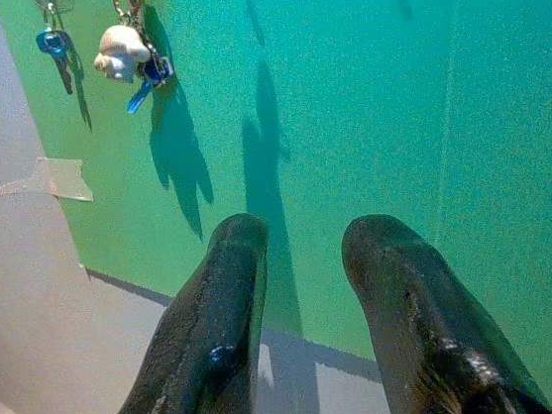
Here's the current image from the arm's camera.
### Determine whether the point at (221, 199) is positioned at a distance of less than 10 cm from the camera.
no

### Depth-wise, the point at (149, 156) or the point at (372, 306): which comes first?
the point at (372, 306)

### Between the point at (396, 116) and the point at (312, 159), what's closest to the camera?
the point at (396, 116)

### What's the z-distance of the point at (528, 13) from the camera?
16.7 cm

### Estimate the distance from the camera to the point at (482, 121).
19.2 cm

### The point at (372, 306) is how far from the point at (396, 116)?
15.2 cm

